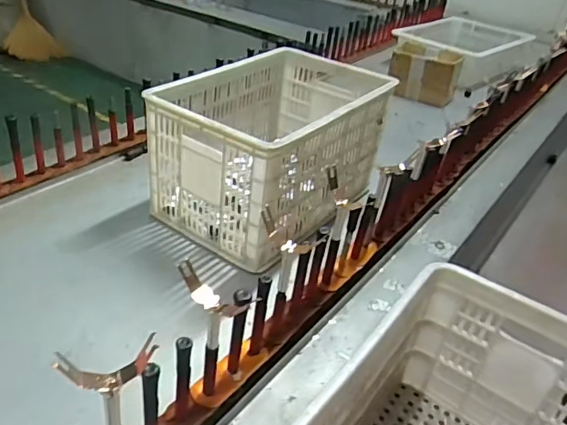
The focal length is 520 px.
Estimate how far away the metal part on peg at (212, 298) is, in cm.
60.4
